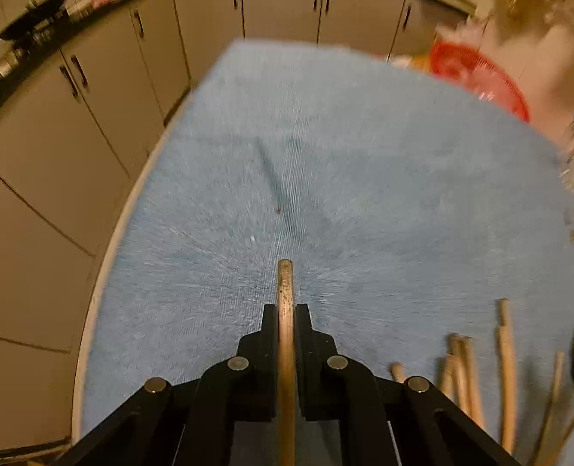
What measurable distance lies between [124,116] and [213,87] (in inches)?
35.48

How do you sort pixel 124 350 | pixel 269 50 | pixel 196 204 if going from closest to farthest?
pixel 124 350 < pixel 196 204 < pixel 269 50

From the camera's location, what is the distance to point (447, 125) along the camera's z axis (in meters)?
0.251

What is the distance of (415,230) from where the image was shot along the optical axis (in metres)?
0.182

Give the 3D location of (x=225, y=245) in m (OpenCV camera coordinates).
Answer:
(-0.039, 0.008, 0.167)

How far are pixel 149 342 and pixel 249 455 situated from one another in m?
0.091

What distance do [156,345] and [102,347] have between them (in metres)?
0.042

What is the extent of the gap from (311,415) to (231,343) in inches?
3.44

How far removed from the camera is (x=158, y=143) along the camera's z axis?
3.931 feet

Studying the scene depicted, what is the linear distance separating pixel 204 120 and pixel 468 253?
0.842 ft

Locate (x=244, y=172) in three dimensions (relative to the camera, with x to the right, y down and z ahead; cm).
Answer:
(-3.2, -4.6, 19.4)

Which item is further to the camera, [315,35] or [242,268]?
[315,35]

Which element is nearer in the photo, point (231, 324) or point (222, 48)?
point (231, 324)

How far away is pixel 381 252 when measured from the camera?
0.564ft

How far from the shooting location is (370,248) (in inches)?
6.79

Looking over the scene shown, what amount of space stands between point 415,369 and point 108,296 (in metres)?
0.207

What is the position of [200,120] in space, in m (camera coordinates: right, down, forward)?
(-0.079, -0.105, 0.220)

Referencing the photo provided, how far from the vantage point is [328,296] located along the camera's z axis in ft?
0.513

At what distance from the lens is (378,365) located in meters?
0.138

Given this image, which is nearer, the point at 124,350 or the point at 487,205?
the point at 124,350

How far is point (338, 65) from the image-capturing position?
0.938 ft

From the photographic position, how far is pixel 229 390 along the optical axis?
6.4cm

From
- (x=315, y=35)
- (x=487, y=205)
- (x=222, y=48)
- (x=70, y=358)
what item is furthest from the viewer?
(x=222, y=48)
